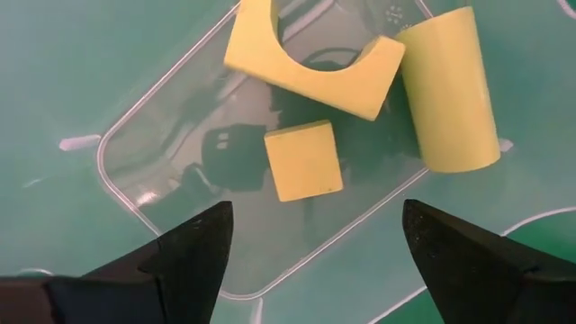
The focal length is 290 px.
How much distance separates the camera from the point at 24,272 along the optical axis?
0.164 m

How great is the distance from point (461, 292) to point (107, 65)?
0.164 metres

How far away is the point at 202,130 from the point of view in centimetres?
14.4

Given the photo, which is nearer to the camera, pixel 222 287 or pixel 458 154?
pixel 458 154

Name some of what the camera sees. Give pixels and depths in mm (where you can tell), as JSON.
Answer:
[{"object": "cylinder", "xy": [450, 90], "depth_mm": 107}, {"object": "cube", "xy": [303, 162], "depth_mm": 129}, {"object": "clear tray", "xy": [181, 162]}]

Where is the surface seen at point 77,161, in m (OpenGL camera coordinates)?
(-0.109, 0.002, -0.148)

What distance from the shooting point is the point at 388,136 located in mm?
143

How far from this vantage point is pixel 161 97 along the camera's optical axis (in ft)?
0.461

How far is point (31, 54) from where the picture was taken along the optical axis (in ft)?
0.441

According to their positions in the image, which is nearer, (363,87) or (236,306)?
(363,87)

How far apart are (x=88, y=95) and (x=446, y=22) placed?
157mm

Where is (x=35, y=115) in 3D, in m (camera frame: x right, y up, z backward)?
(-0.124, 0.024, -0.141)

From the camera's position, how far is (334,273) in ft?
0.525

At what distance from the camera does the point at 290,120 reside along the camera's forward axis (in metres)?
0.142

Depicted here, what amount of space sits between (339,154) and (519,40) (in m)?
0.097

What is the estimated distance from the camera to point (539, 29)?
131 millimetres

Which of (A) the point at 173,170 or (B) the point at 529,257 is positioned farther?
(A) the point at 173,170

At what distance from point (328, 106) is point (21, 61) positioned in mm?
146
